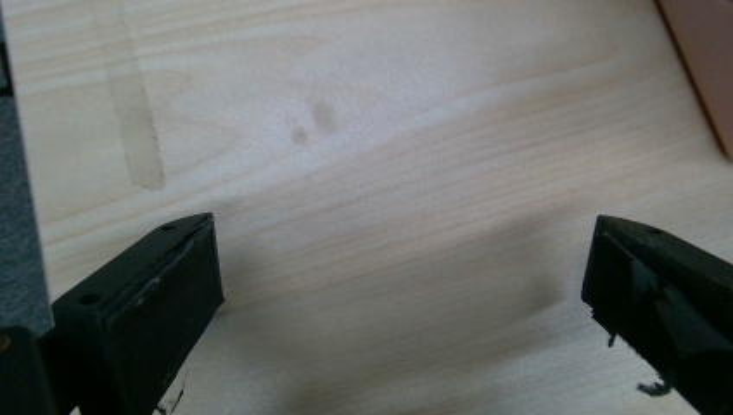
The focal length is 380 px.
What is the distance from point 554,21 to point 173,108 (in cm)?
11.8

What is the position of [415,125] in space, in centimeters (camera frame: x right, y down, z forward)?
(1.4, -2.4, 11.0)

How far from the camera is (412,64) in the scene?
0.368ft

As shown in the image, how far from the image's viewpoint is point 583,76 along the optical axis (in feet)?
0.369

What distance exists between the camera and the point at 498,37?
0.114 meters

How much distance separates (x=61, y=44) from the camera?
0.111 meters

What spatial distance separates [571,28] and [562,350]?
0.095m

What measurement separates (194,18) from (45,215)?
0.071m

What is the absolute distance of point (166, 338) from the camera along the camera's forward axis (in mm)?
69

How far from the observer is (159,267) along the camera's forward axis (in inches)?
2.67

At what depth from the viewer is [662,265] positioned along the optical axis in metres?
0.066

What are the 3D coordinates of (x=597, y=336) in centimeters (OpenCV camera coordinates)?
(6.4, 3.6, 10.3)

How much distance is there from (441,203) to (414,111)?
0.028 m

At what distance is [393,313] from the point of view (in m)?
0.103

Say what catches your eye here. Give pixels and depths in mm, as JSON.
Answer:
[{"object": "basket", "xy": [704, 59], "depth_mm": 105}, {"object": "faint stain", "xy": [142, 137], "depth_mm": 108}]
